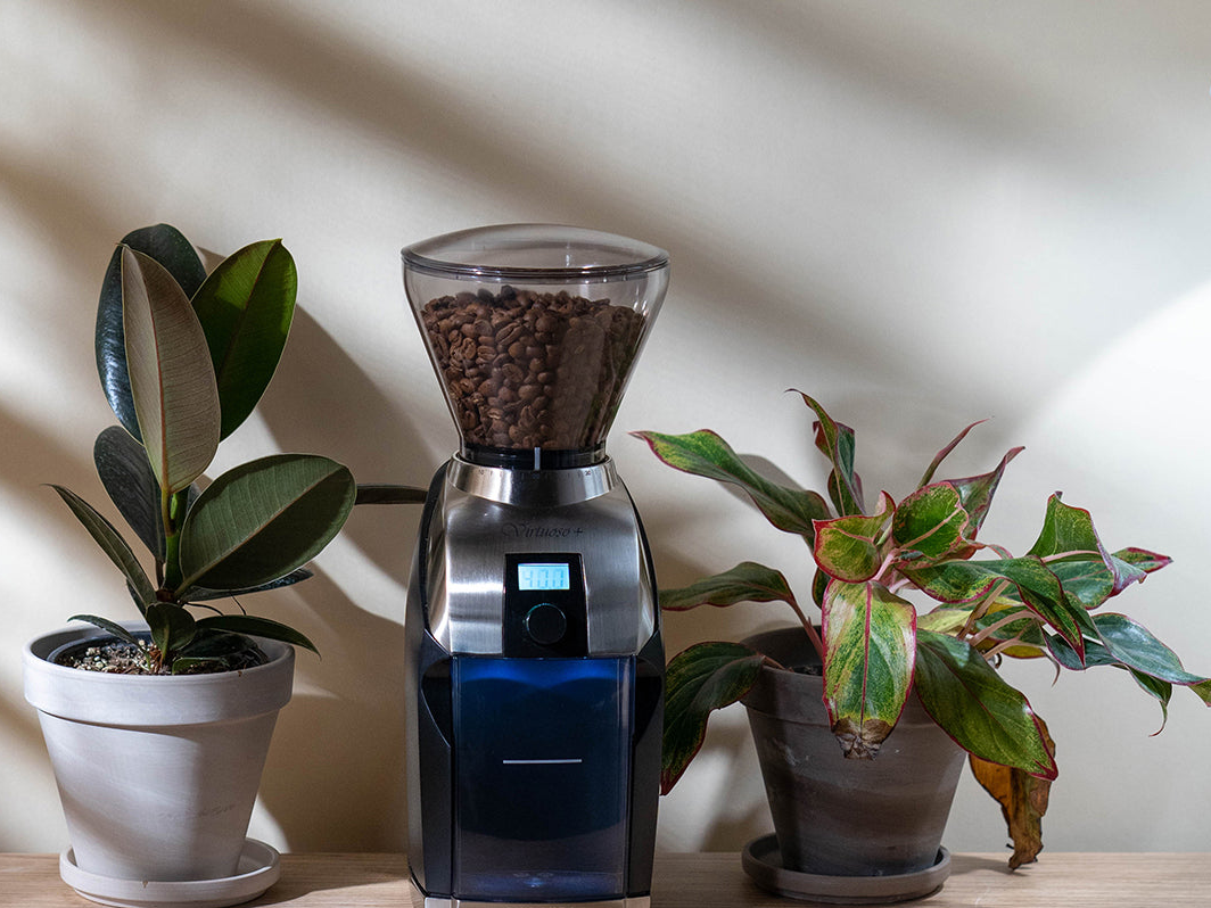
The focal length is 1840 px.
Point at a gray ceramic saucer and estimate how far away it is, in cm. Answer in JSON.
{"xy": [839, 883], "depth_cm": 96.8}
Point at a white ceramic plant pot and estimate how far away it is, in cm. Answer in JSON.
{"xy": [157, 760], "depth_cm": 93.2}
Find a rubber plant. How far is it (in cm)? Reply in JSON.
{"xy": [175, 437], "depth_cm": 89.7}
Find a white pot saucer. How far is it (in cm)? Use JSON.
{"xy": [178, 893], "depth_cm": 94.9}
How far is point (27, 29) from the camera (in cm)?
100.7
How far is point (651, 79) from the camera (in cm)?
102.8
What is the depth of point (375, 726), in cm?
106.5
